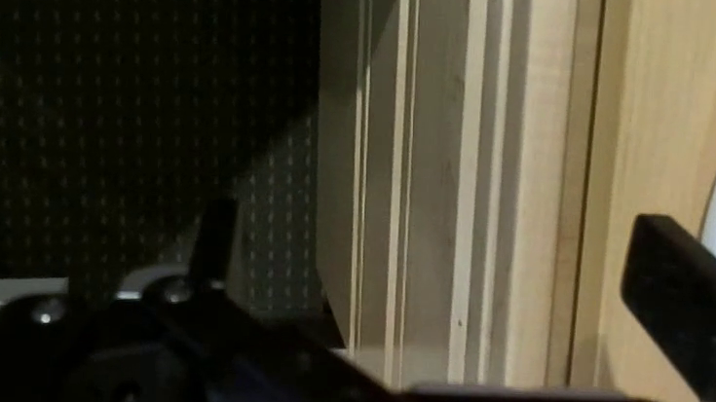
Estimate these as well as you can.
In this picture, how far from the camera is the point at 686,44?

24.5 centimeters

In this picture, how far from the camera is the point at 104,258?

99.1 centimeters

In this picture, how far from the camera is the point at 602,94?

26.4 centimeters

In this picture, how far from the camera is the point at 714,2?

24.0 centimeters

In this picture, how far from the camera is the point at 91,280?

99.6 centimeters

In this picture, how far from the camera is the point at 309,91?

97.9 centimeters

